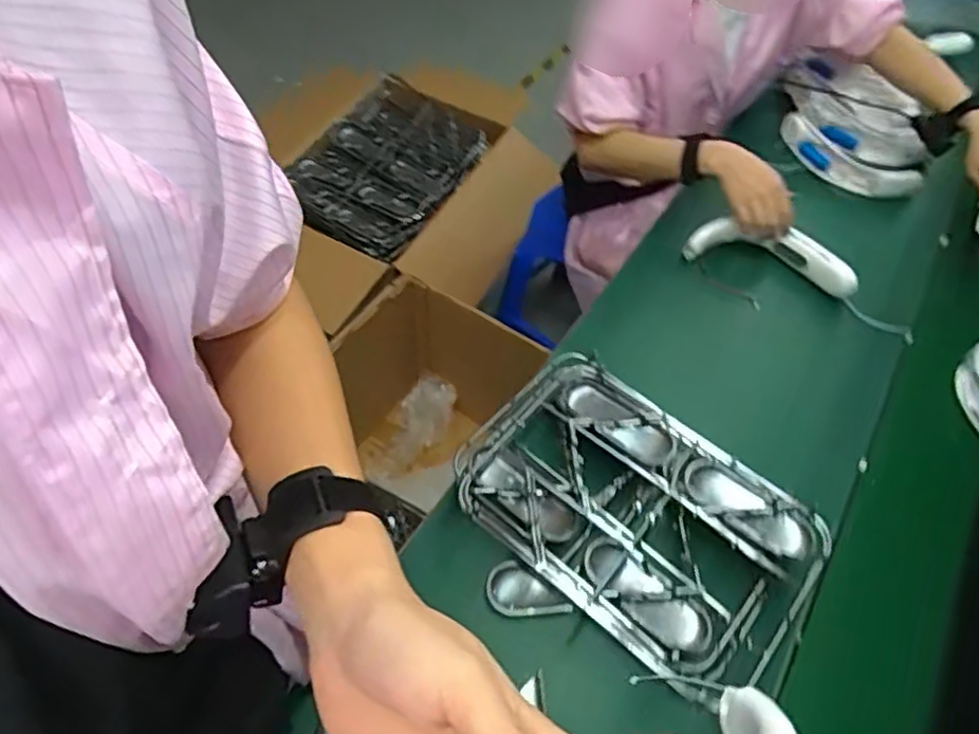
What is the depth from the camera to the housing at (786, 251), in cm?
99.1
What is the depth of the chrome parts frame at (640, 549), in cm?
72.1
